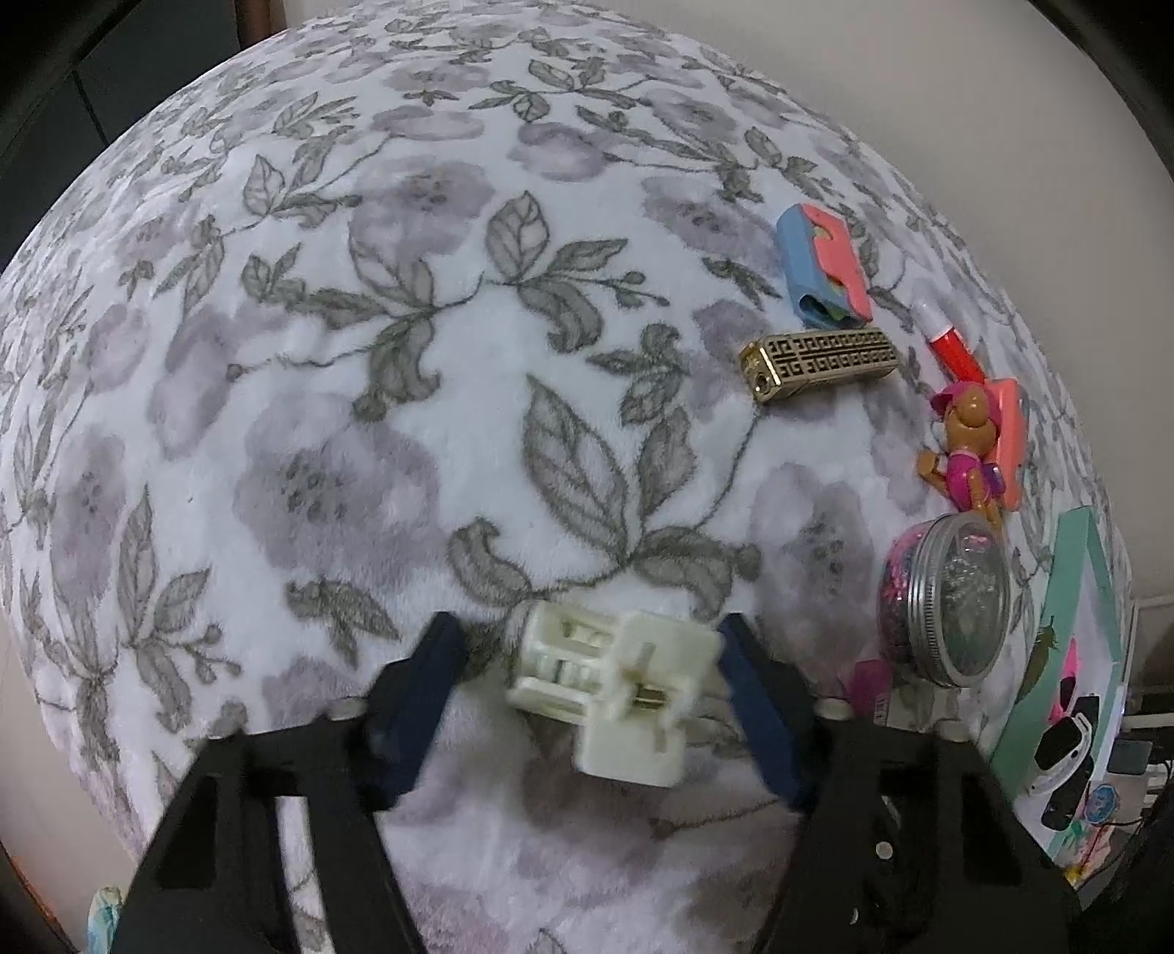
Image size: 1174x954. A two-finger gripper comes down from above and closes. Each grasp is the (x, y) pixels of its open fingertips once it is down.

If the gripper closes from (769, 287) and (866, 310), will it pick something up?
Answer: Yes

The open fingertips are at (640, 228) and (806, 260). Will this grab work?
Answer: No

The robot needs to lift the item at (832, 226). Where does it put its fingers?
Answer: [[745, 278], [879, 310]]

